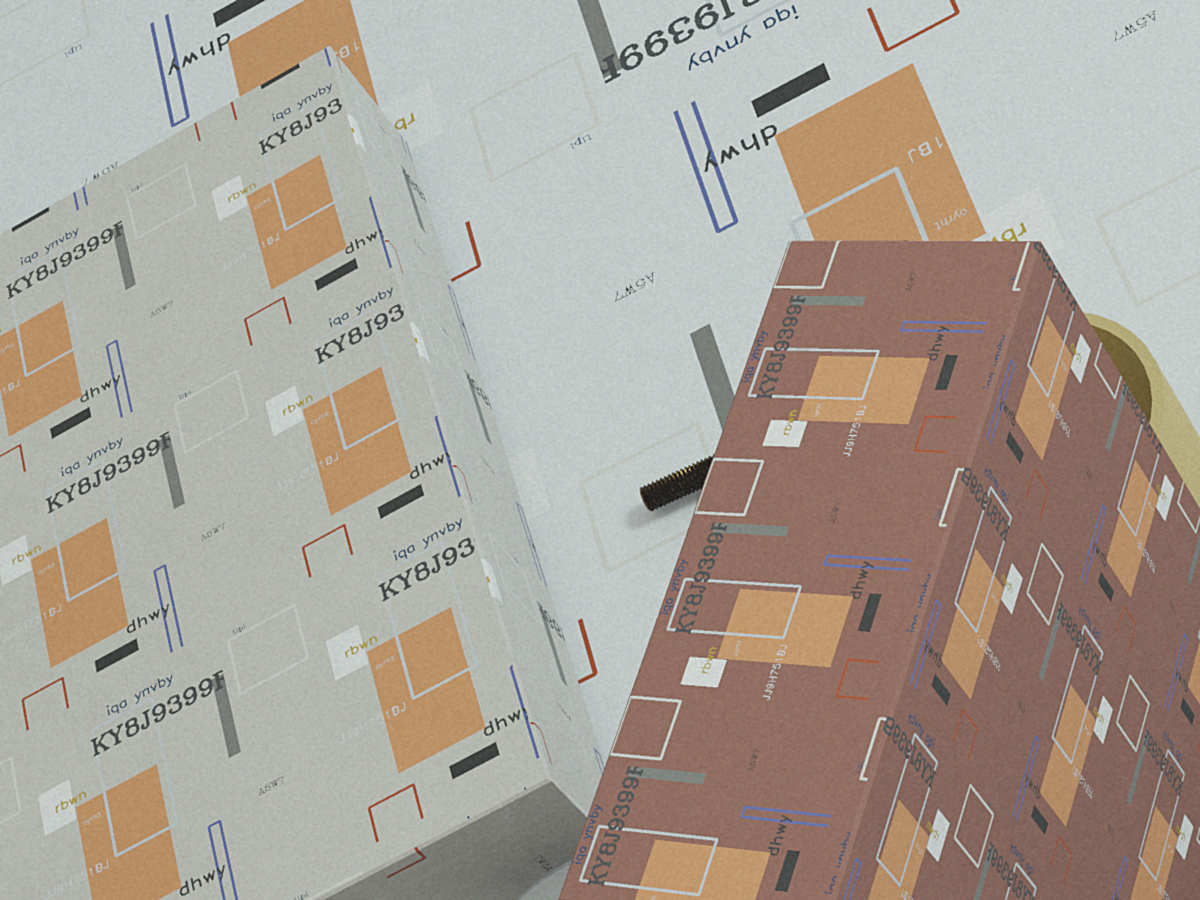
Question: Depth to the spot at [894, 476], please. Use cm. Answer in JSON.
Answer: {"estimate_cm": 64.3}

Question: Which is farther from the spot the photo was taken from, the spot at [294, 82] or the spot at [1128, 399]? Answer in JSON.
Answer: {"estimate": "spot at [294, 82]"}

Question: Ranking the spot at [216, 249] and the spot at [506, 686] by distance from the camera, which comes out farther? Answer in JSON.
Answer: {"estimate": "spot at [216, 249]"}

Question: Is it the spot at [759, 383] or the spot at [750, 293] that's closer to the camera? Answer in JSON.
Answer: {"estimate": "spot at [759, 383]"}

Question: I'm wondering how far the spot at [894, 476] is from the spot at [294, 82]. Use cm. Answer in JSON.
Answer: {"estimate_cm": 44.9}

